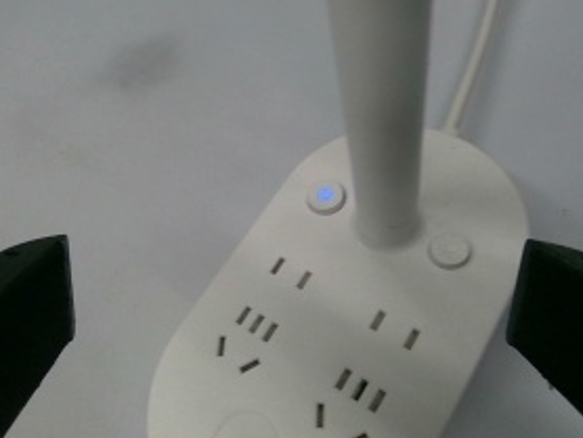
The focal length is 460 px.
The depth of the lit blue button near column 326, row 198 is 18.8 cm.
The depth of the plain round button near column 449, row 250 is 16.3 cm.
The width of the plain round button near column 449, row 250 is 1.4 cm.
